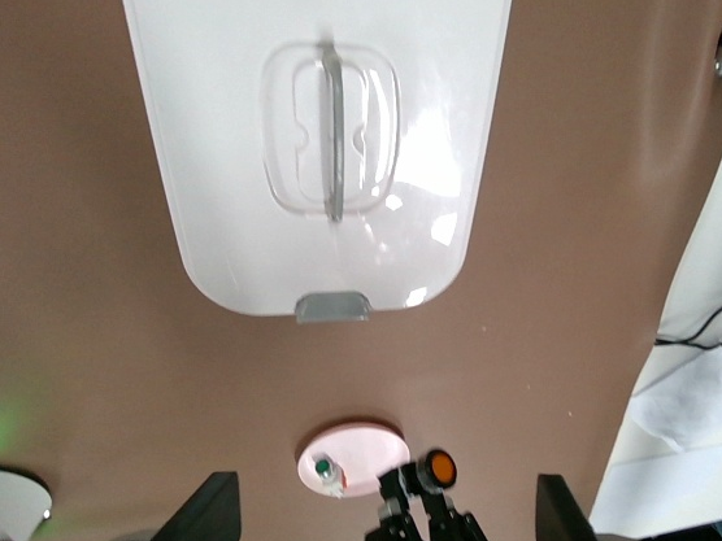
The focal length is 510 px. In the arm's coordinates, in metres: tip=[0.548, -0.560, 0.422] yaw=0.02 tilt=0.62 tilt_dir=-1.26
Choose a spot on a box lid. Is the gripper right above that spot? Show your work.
Box lid: pixel (235, 204)
Spot straight below the gripper: (328, 171)
Offset right in the image ≈ -0.071 m
Offset up in the image ≈ -0.019 m
Image right, in the arm's axes = (cos(yaw), sin(yaw)) = (cos(0.02), sin(0.02)) = (1.000, 0.020)
Image up, in the arm's axes = (-sin(yaw), cos(yaw)) = (-0.020, 1.000)
Move = offset right × image right + offset up × image up = -0.071 × (1.000, 0.020) + (-0.019) × (-0.020, 1.000) = (-0.071, -0.020) m
Goal = tip + move = (0.548, -0.560) + (-0.071, -0.020) = (0.477, -0.580) m
Distance to move = √((-0.071)² + (-0.020)²) = 0.074 m
Lined up (within 0.02 m)? 0.074 ≥ 0.02, so no
